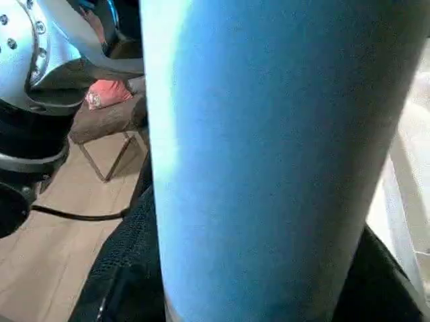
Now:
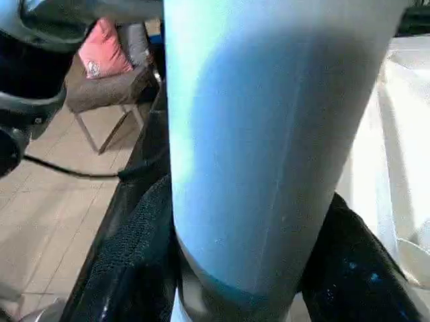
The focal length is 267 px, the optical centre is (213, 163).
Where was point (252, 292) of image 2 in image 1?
out of view
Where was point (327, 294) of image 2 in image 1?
out of view
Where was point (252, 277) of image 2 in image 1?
out of view
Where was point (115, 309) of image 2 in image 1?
on the gripper
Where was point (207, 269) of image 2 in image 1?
out of view
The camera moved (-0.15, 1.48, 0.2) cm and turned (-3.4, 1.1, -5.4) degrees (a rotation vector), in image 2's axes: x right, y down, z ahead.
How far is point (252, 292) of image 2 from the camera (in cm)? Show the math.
Same point in image 1: out of view, so can't triangulate
Depth by eye ≈ 7.4 cm
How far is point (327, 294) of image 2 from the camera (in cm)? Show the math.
Same point in image 1: out of view, so can't triangulate
Depth by eye ≈ 7.1 cm
